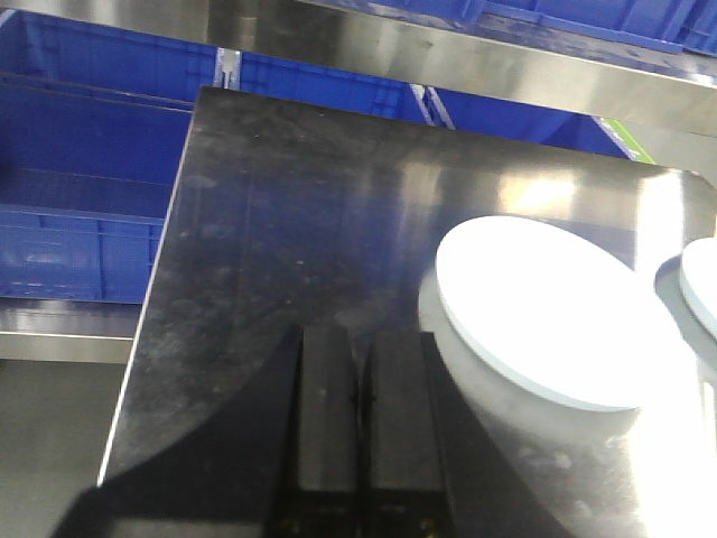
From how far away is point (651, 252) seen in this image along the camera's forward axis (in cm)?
52.5

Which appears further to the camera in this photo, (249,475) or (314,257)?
(314,257)

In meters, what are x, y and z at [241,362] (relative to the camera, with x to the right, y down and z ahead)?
(-0.061, 0.067, 0.319)

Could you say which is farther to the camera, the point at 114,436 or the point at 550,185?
the point at 550,185

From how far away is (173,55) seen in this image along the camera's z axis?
1169 mm

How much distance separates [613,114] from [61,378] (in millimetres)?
1171

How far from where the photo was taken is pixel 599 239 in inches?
20.75

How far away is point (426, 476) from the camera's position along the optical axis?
0.248 ft

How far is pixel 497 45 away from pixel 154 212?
27.20 inches

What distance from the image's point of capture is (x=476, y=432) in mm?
86

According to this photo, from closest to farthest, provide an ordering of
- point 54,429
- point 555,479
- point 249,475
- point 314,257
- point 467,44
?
point 249,475 < point 555,479 < point 314,257 < point 467,44 < point 54,429

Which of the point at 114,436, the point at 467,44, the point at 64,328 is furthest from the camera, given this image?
the point at 64,328

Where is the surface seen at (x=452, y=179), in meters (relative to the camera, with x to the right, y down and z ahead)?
(0.101, -0.064, 0.538)

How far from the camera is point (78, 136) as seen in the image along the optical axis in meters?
1.000

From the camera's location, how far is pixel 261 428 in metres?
0.080

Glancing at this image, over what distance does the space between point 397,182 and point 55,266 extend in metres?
0.550

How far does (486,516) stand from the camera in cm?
6.7

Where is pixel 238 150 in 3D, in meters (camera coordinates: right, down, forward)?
(-0.098, -0.085, 0.492)

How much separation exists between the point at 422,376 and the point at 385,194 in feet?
1.313

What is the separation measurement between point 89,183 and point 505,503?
3.633ft

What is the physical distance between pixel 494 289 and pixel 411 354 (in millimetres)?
318

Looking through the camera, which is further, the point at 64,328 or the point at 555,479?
the point at 64,328

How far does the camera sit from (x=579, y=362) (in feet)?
1.196
